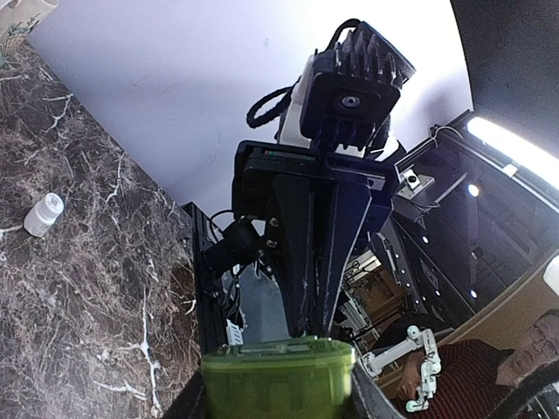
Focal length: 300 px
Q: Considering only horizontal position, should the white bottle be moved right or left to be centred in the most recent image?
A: Right
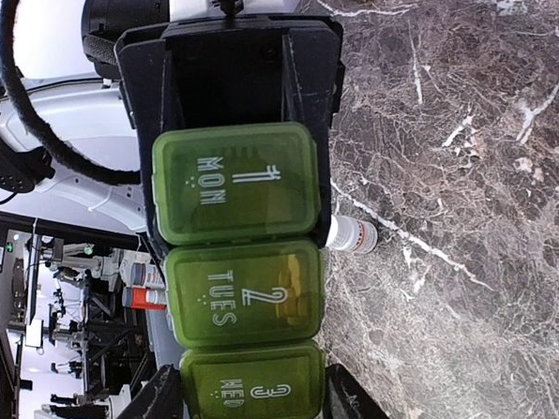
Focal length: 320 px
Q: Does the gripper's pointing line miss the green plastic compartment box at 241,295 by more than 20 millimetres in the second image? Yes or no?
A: Yes
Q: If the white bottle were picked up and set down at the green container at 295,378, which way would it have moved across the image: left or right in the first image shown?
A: Right
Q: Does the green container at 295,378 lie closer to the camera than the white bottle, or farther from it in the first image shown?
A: Closer
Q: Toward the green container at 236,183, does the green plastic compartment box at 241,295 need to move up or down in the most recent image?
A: Up
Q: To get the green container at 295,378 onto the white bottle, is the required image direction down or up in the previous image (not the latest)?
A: Up
